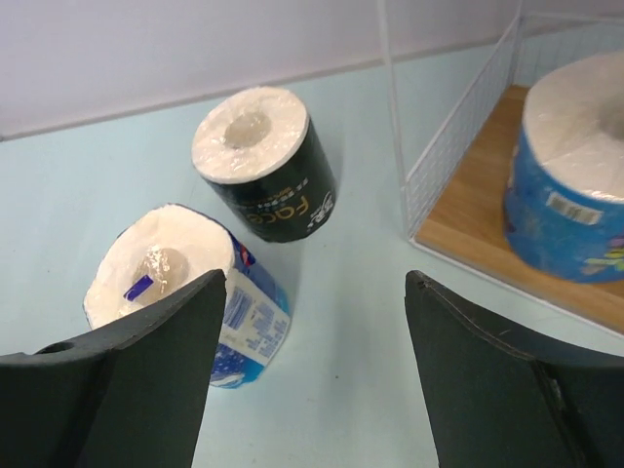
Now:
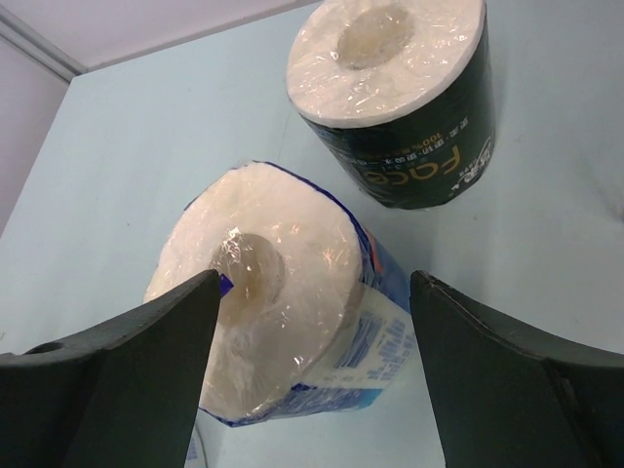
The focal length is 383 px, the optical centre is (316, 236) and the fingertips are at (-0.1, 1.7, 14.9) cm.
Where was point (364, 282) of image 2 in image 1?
[236, 268]
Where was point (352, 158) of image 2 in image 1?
[237, 204]
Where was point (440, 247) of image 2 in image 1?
[304, 268]
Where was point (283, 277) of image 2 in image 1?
[187, 271]
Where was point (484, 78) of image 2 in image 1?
[315, 155]
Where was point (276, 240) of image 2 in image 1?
[183, 250]
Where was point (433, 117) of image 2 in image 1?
[283, 177]
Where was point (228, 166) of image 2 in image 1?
[150, 208]
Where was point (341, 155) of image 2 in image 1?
[230, 203]
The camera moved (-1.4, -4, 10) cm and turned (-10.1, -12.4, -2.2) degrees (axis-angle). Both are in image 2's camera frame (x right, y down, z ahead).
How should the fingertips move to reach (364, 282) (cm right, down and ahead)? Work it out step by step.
In image 1: (236, 268)
Lens distortion: small
With the camera's turn undone = (236, 268) rotated by (10.1, 12.4, 2.2) degrees = (320, 199)
Disparity in y = 199 − 282 = -83 px
Pixels from centre = 199 − 236 = -37 px
Depth = (focal length × move down − pixels from centre × move ahead) ÷ disparity = (383 × (-4) − (-37) × 10) ÷ (-83) = (-1532 − (-370)) ÷ (-83) = -1162 ÷ (-83) = 14.0 cm
Right of the camera = (x − centre x) × depth ÷ focal length = (364 − 316) × 14.0 ÷ 383 = 1.8 cm
Down from the camera = (y − centre y) × depth ÷ focal length = (282 − 236) × 14.0 ÷ 383 = 1.7 cm
From the fingertips = (right, down, depth) − fingertips = (1.8, 1.7, 14.0) − (-0.1, 1.7, 14.9) = (1.9, 0.0, -0.9) cm
Between the fingers? yes
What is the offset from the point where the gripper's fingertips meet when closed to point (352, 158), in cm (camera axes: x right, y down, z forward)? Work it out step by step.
In image 1: (237, 204)
Lens distortion: small
With the camera's turn undone = (237, 204) rotated by (10.1, 12.4, 2.2) degrees = (323, 134)
Disparity in x = 323 − 352 = -29 px
Pixels from centre = 323 − 316 = 7 px
Depth = (focal length × move right − pixels from centre × move ahead) ÷ disparity = (383 × (-1.4) − 7 × 10) ÷ (-29) = (-536.2 − 70) ÷ (-29) = -606.2 ÷ (-29) = 20.9 cm
Right of the camera = (x − centre x) × depth ÷ focal length = (352 − 316) × 20.9 ÷ 383 = 2.0 cm
Down from the camera = (y − centre y) × depth ÷ focal length = (158 − 236) × 20.9 ÷ 383 = -4.3 cm
From the fingertips = (right, down, depth) − fingertips = (2.0, -4.3, 20.9) − (-0.1, 1.7, 14.9) = (2.1, -6.0, 6.0) cm
Between the fingers? no
